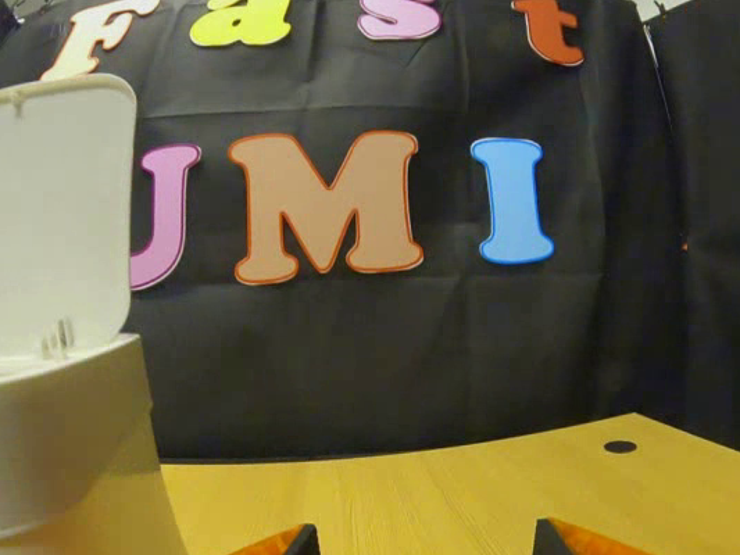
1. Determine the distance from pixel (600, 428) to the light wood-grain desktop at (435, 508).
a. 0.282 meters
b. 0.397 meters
b
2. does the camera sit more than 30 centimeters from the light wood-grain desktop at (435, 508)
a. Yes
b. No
a
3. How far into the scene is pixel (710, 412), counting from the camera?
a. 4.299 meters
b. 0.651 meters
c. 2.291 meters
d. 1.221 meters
b
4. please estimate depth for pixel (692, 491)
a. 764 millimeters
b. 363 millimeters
b
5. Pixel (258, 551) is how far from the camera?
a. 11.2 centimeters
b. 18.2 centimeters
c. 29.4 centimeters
a
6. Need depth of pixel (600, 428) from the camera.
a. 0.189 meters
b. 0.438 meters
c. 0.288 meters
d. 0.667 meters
d
